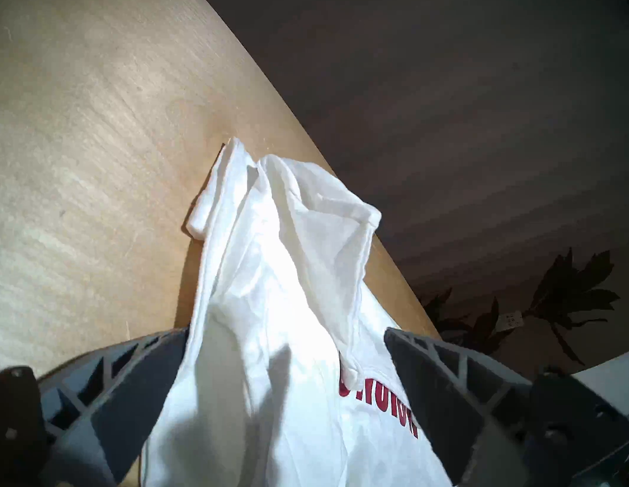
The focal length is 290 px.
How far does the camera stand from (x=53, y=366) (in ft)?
0.232

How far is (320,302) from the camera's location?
184 mm

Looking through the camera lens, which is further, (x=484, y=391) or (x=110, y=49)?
(x=110, y=49)

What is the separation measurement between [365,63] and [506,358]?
4.456 feet

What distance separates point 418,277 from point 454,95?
898 millimetres

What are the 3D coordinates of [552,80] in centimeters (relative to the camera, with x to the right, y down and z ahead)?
(72.9, -49.9, 75.1)

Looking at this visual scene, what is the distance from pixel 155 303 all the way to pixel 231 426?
0.200 ft

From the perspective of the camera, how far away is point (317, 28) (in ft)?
2.297

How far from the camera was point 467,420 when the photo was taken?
66 mm

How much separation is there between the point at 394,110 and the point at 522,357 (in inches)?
48.04

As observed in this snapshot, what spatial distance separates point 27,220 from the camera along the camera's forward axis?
78 mm

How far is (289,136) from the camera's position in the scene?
0.321 meters

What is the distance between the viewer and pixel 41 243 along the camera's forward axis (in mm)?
80

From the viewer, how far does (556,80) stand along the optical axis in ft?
2.454

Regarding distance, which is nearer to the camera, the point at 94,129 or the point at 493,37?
the point at 94,129

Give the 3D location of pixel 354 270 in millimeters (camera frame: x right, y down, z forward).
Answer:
(25, 17, 180)

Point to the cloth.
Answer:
(267, 372)

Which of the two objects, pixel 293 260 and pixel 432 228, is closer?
pixel 293 260
